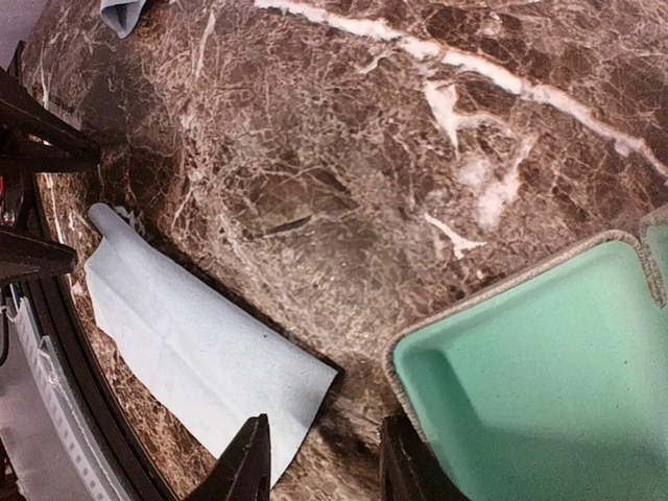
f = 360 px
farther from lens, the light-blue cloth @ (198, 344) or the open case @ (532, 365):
The light-blue cloth
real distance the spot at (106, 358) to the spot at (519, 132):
21 centimeters
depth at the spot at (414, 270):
9 centimeters
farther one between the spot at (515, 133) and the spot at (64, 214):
The spot at (64, 214)
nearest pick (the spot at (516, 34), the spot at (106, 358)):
The spot at (516, 34)
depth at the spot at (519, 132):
8 centimeters
